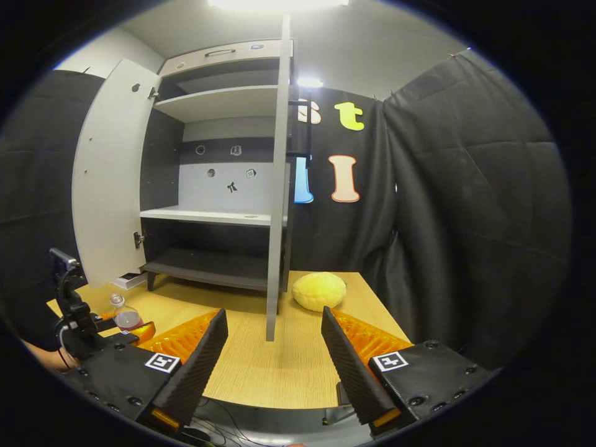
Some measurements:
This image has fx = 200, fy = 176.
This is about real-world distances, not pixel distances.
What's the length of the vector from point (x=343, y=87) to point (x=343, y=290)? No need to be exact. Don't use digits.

One hundred forty-eight centimetres.

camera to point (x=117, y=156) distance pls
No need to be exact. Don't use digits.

Thirty-six centimetres.

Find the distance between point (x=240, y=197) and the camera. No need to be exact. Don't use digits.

Eighty-one centimetres.

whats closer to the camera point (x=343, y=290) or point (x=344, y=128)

Point (x=343, y=290).

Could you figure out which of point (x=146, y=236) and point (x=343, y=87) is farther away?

Point (x=343, y=87).

